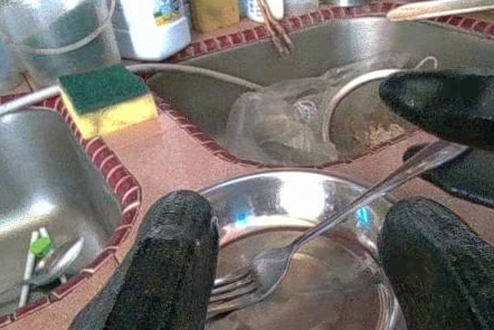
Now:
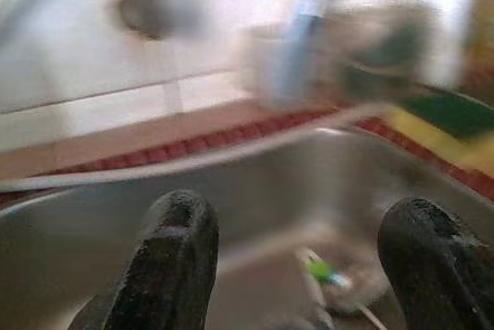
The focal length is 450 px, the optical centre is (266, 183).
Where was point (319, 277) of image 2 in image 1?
[37, 255]
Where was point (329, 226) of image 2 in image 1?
[60, 203]
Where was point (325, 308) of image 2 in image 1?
[29, 285]
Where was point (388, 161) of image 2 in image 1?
[67, 137]
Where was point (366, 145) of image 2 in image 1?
[55, 124]
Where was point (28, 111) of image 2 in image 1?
out of view
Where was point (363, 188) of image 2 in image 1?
[66, 165]
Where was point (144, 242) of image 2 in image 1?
on the gripper
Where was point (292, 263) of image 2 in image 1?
[22, 243]
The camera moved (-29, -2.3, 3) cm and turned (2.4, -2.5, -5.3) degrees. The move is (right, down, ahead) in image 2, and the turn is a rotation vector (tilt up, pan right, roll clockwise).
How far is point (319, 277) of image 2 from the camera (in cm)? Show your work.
Same point in image 1: (37, 255)
Lens distortion: small
Without the rotation = (37, 255) rotated by (-2.4, 2.5, 5.3) degrees = (53, 252)
Parallax in x = 53 - 319 = -266 px
Pixels from centre = 53 - 266 = -213 px
Depth = (focal length × move right - pixels from centre × move ahead) / parallax = (450 × (-29) - (-213) × 3) / (-266) = (-13050 - (-639)) / (-266) = -12411 / (-266) = 46.7 cm
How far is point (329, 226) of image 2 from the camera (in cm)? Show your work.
Same point in image 1: (60, 203)
Lens distortion: small
Without the rotation = (60, 203) rotated by (-2.4, 2.5, 5.3) degrees = (81, 203)
Parallax in x = 81 - 329 = -248 px
Pixels from centre = 81 - 266 = -185 px
Depth = (focal length × move right - pixels from centre × move ahead) / parallax = (450 × (-29) - (-185) × 3) / (-248) = (-13050 - (-555)) / (-248) = -12495 / (-248) = 50.4 cm
